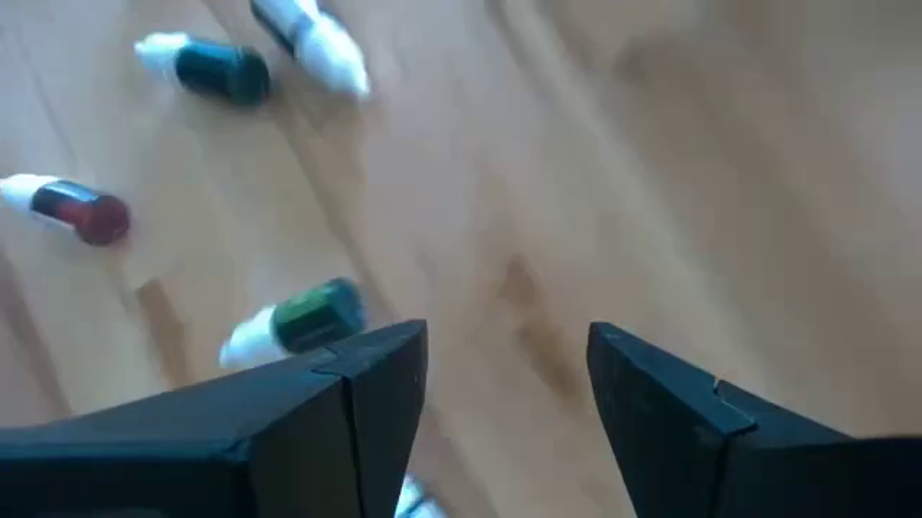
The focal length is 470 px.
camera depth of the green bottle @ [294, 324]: 0.148 metres
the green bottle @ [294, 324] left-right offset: left by 0.067 metres
